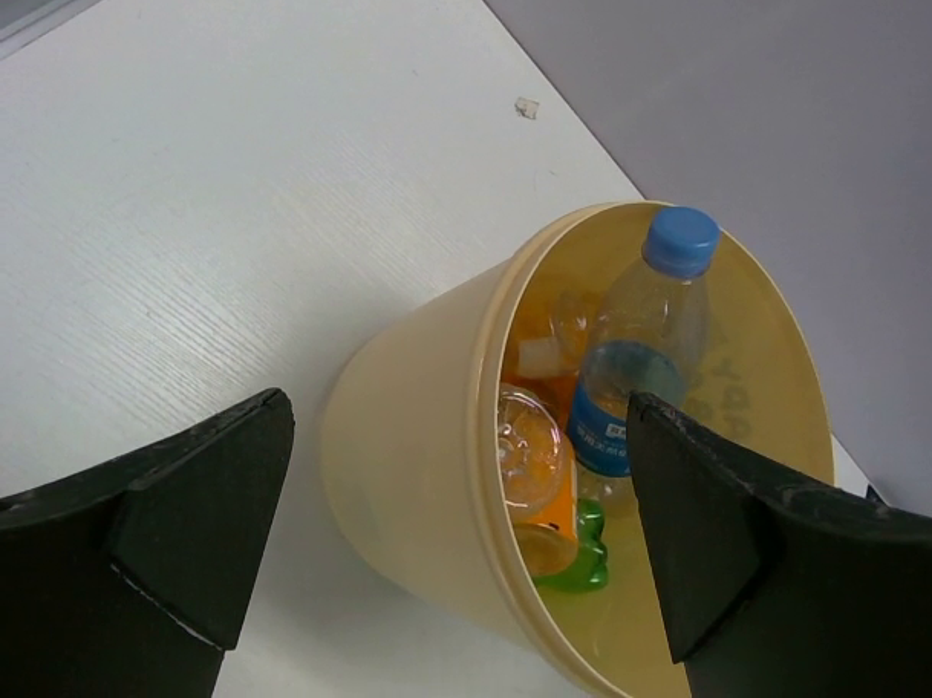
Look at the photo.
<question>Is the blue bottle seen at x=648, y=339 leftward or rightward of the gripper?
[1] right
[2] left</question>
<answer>1</answer>
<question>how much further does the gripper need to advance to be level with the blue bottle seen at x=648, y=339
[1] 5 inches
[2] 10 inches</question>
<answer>1</answer>
